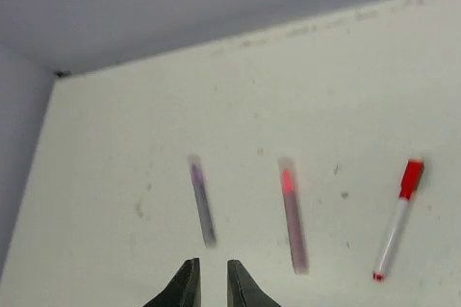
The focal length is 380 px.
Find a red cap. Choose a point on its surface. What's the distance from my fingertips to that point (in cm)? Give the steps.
Where the fingertips would meet: at (213, 252), depth ~ 14.9 cm
Red cap: at (414, 171), depth ~ 31.4 cm
Forward = object depth - fingertip depth = 31.4 - 14.9 = 16.5 cm
Right of the fingertips ~ 16.6 cm
Down from the fingertips ~ -4.7 cm
Total distance = sqrt(forward**2 + right**2 + down**2) = sqrt(16.5**2 + 16.6**2 + (-4.7)**2) = 23.9 cm
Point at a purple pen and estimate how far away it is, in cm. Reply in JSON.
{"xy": [206, 222], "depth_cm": 43.2}
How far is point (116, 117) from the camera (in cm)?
57.6
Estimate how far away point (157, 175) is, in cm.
49.6
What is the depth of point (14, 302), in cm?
60.3
